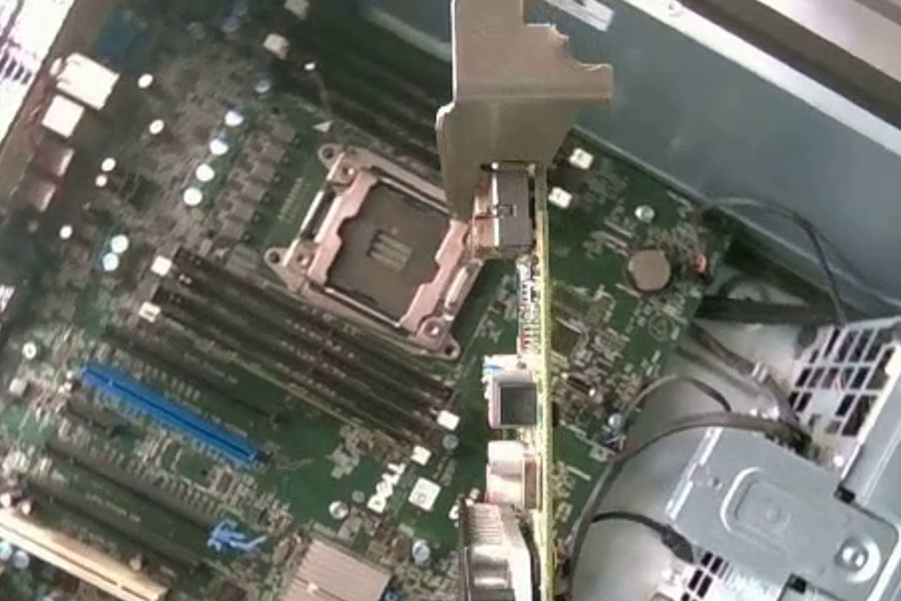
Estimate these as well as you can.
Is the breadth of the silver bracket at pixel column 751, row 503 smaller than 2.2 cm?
No.
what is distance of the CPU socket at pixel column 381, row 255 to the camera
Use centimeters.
37.2 cm.
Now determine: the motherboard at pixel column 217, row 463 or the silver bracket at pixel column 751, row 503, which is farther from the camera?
The motherboard.
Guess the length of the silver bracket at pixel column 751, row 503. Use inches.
3.4 in.
